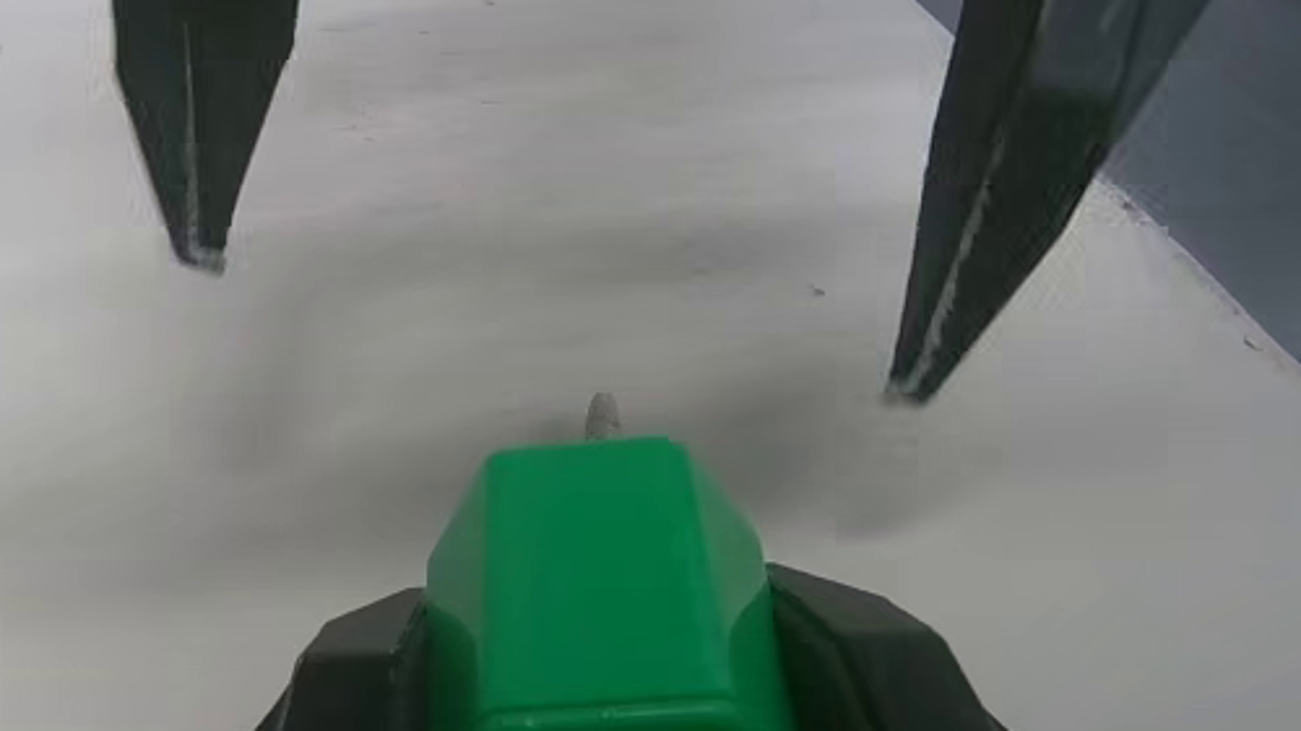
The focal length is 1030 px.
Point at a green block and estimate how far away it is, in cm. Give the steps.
Position in the image: (597, 581)
Edge pixels: (432, 679), (778, 663)
Apparent size = sqrt((778 - 432)**2 + (679 - 663)**2) = 346 px
True size ~ 2.7 cm
Depth = focal length * true size / apparent size = 1030 * 2.7 / 346 = 8.0 cm
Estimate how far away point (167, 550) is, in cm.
12.1
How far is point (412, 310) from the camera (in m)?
0.15
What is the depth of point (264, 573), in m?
0.12
